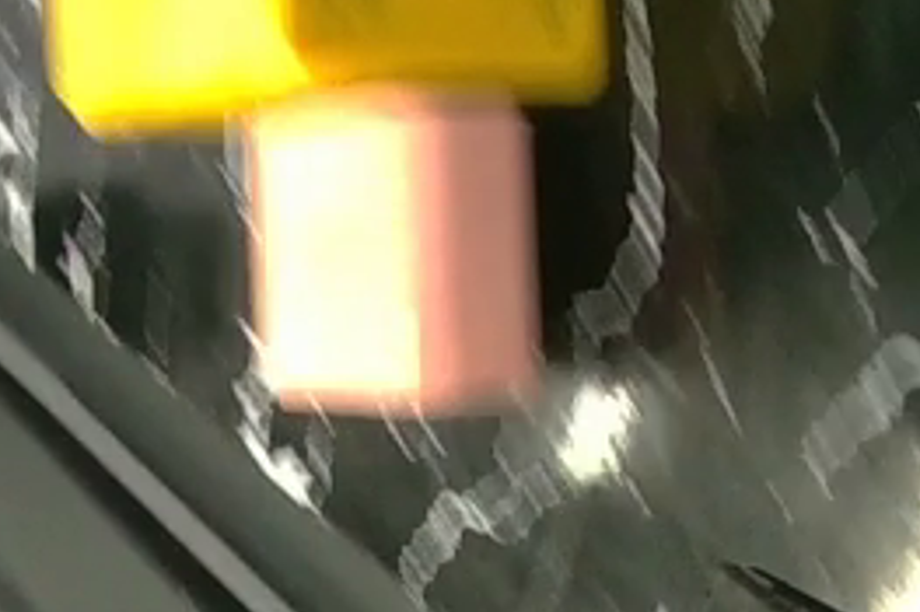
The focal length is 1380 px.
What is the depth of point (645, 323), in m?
0.202
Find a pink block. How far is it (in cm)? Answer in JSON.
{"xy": [397, 299], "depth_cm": 19.0}
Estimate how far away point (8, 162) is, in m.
0.362
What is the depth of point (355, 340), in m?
0.198
